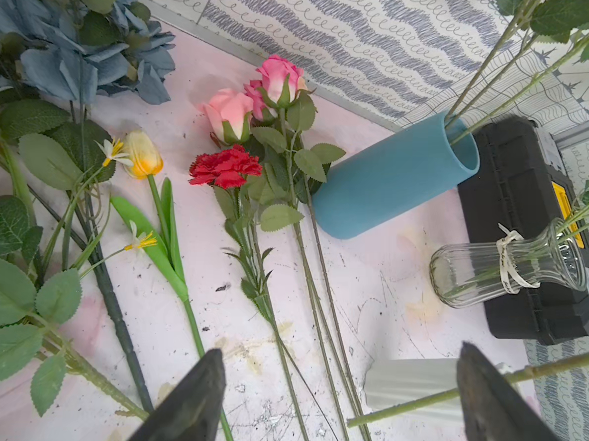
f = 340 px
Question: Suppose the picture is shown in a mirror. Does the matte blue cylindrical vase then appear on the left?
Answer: yes

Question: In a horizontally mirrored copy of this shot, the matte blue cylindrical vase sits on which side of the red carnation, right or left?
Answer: left

